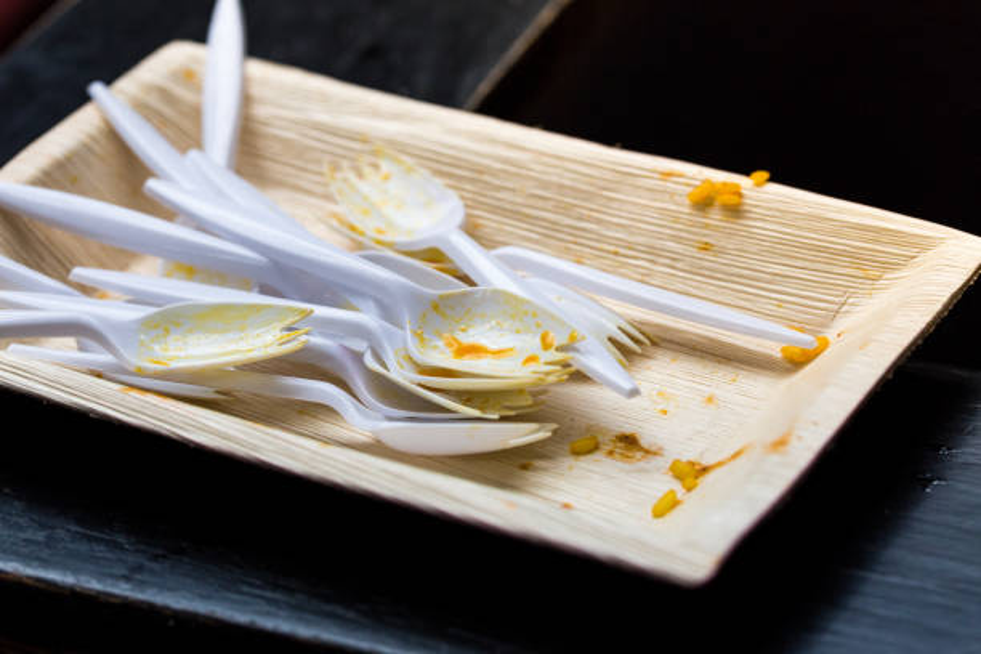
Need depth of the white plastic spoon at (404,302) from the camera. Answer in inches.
about 20.5 in
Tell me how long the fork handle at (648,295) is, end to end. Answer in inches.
about 4.1 in
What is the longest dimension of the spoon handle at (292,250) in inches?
about 3.6 in
